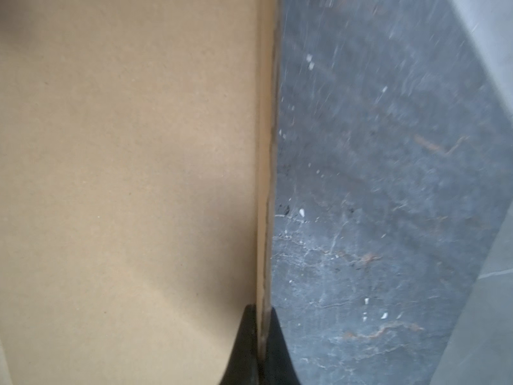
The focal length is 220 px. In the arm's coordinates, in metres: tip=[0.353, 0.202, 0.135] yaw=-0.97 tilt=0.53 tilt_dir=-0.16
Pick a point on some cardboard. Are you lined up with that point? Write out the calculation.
Cardboard: pixel (90, 153)
Where the gripper would land: (218, 238)
Error right in the picture ≈ -0.076 m
Error up in the picture ≈ 0.068 m
Picture right, in the arm's axes = (cos(yaw), sin(yaw)) = (cos(-0.97), sin(-0.97)) = (0.565, -0.825)
Picture up, in the arm's axes = (-sin(yaw), cos(yaw)) = (0.825, 0.565)
Move = error right × picture right + error up × picture up = -0.076 × (0.565, -0.825) + 0.068 × (0.825, 0.565) = (0.013, 0.101) m
Goal = tip + move = (0.353, 0.202) + (0.013, 0.101) = (0.366, 0.303) m
Distance to move = √(0.013² + 0.101²) = 0.102 m
Lined up (within 0.02 m)? 0.102 ≥ 0.02, so no
